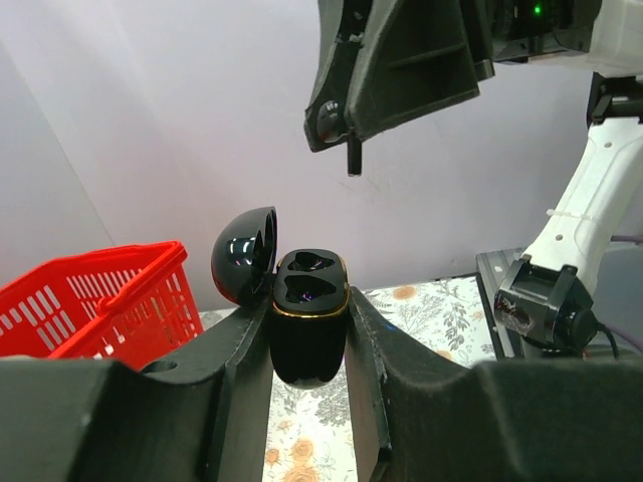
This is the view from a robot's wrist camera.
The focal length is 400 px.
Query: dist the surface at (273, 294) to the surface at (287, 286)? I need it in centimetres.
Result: 0.6 centimetres
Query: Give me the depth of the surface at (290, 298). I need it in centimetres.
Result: 11.5 centimetres
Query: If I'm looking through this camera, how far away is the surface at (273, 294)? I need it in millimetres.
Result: 117 millimetres
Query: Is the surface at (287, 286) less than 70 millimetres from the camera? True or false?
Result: false
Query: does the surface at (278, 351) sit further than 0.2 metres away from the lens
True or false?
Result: false
